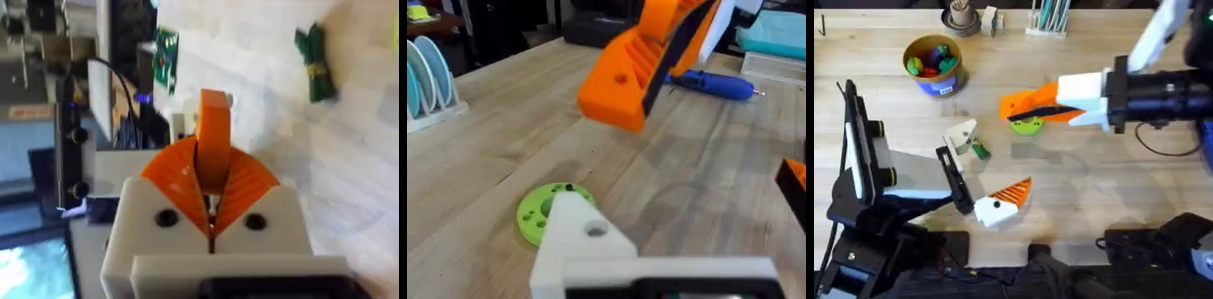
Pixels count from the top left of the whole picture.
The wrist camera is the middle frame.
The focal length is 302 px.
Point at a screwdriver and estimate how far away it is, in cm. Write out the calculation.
Pixel: (713, 85)
Edges: (708, 94), (711, 73)
Span in pixels = sqrt((711 - 708)^2 + (94 - 73)^2) = 21 px
True span ≈ 4.4 cm
Distance = focal length * true span / span in pixels = 302 * 4.4 / 21 = 63.3 cm
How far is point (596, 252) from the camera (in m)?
0.10
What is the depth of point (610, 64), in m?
0.19
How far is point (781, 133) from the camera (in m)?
0.56
